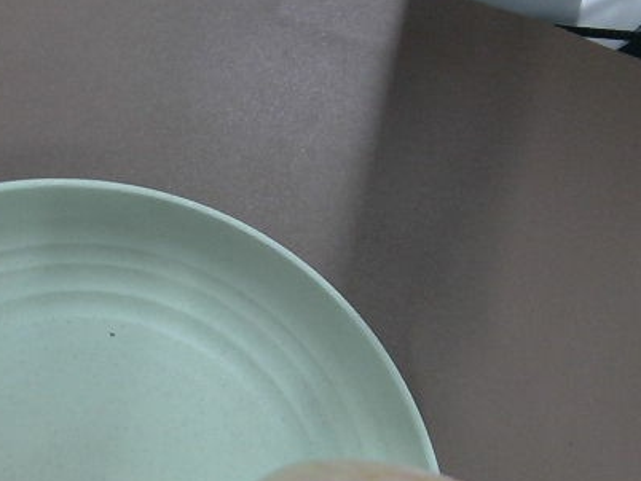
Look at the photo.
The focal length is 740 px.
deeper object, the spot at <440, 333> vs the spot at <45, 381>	The spot at <440, 333>.
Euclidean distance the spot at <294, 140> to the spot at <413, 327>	8.0 centimeters.
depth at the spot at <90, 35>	26.2 centimeters.
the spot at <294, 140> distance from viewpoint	27.0 centimeters.
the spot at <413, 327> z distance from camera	26.5 centimeters.
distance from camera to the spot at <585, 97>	29.7 centimeters.
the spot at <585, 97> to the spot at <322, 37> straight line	10.6 centimeters.
